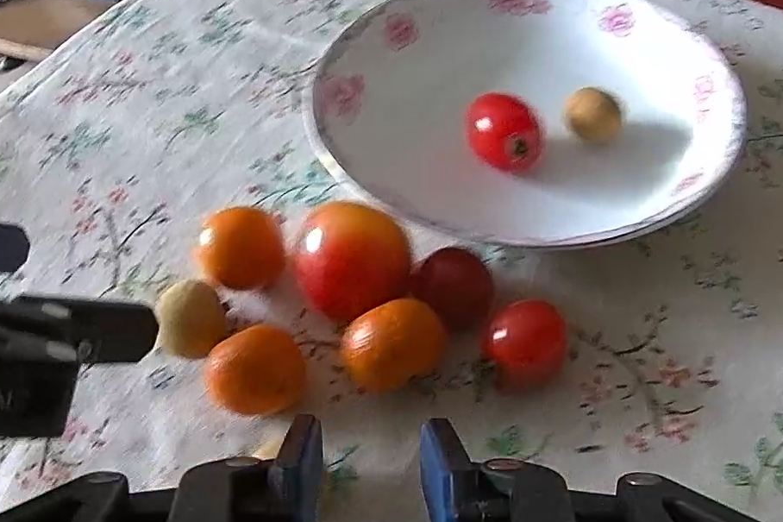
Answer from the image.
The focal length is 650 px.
How much is the width of the red cherry tomato at x=503, y=129, in cm? Roughly is fine.
about 3 centimeters

Out of the red cherry tomato at x=503, y=129 and the white plate, which one is the farther away?
the white plate

